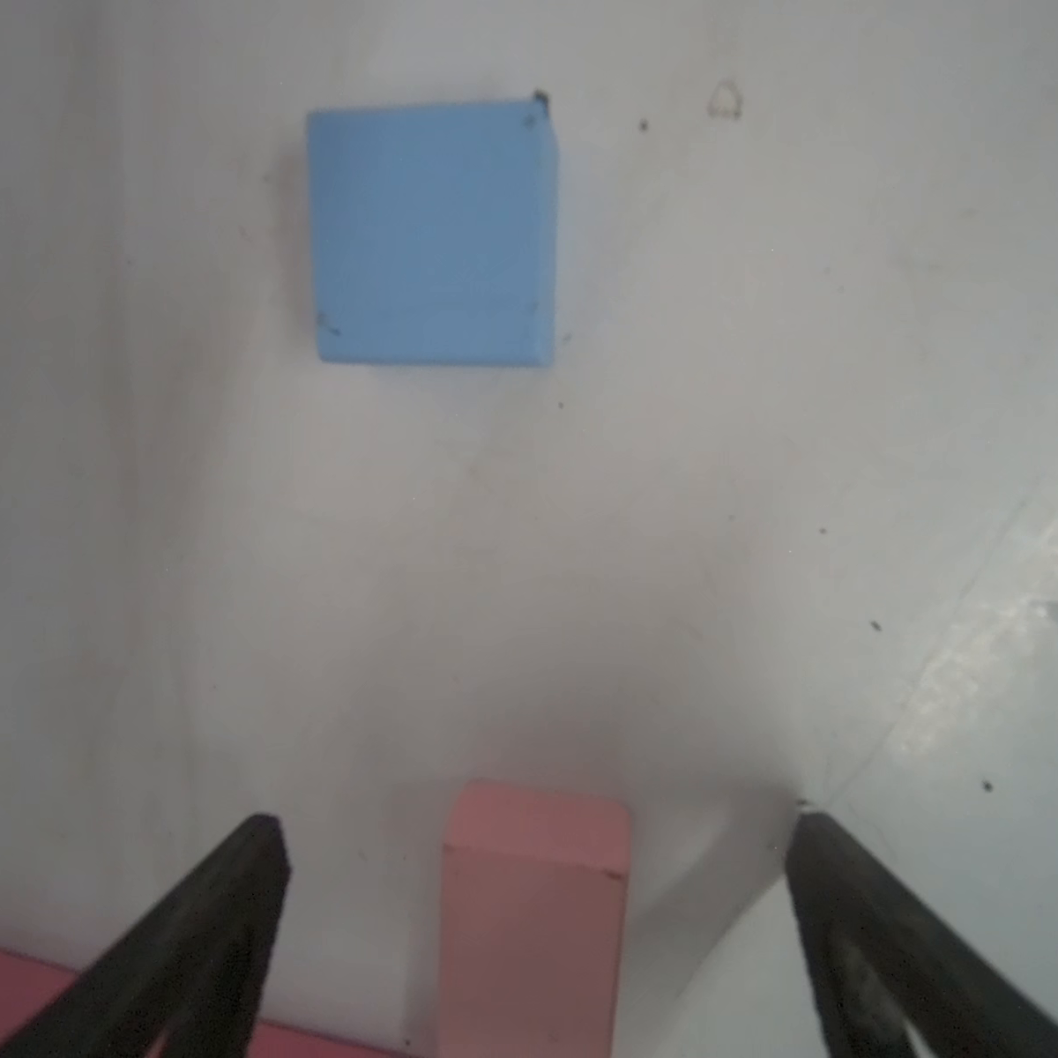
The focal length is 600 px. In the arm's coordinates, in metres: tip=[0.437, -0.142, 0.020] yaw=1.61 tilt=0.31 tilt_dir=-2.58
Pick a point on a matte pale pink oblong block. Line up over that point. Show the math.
Matte pale pink oblong block: at (530, 915)
Going straight down, the gripper lands at: (540, 851)
Offset right in the image ≈ 0.000 m
Offset up in the image ≈ -0.007 m
Image right, in the arm's axes = (cos(yaw), sin(yaw)) = (cos(1.61), sin(1.61)) = (-0.039, 0.999)
Image up, in the arm's axes = (-sin(yaw), cos(yaw)) = (-0.999, -0.039)
Move = offset right × image right + offset up × image up = 0.000 × (-0.039, 0.999) + (-0.007) × (-0.999, -0.039) = (0.007, 0.000) m
Target = tip + move = (0.437, -0.142) + (0.007, 0.000) = (0.444, -0.142) m
Length of the move = √(0.007² + 0.000²) = 0.007 m
Already lined up (within 0.02 m)? 0.007 < 0.02, so yes
